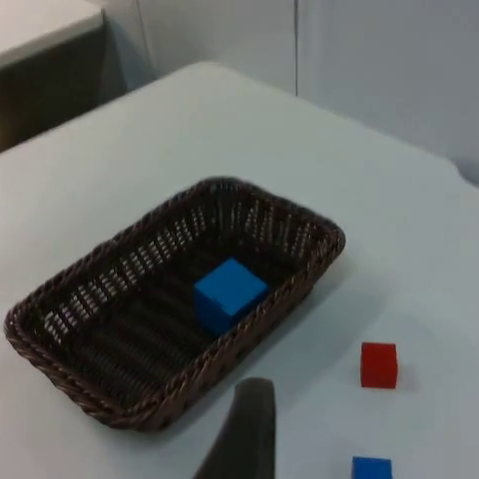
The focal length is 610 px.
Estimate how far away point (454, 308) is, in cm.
59.7
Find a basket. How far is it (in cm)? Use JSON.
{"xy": [111, 329], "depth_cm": 59.2}
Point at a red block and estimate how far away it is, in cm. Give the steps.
Position in the image: (379, 363)
Opposite edges: (378, 388), (380, 344)
Apparent size = √((380 - 378)² + (388 - 344)²) = 44 px
True size ≈ 3.8 cm
Depth = focal length · true size / apparent size = 610 · 3.8 / 44 = 52.7 cm
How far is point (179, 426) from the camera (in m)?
0.519
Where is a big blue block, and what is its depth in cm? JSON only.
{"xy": [227, 293], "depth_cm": 54.2}
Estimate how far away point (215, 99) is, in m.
0.944
